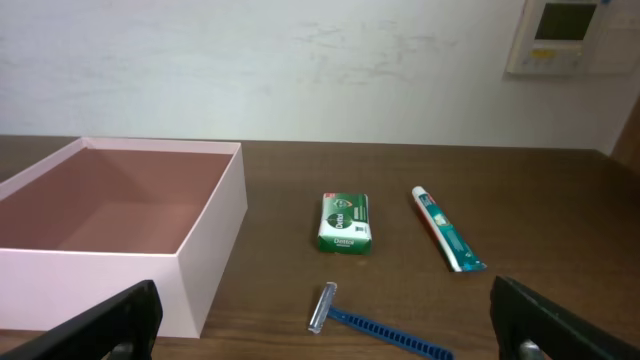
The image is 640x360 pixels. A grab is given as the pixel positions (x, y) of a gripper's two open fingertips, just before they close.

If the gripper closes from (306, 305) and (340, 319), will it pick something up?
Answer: Yes

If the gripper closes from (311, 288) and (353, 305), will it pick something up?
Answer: Yes

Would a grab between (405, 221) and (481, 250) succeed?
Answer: Yes

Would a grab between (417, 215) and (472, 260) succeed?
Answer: No

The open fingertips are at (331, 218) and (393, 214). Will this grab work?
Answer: No

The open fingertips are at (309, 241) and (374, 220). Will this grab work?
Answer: Yes

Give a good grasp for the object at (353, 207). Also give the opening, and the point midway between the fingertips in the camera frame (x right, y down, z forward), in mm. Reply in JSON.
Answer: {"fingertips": [[312, 226], [375, 230]], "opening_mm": 75, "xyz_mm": [31, 58, 384]}

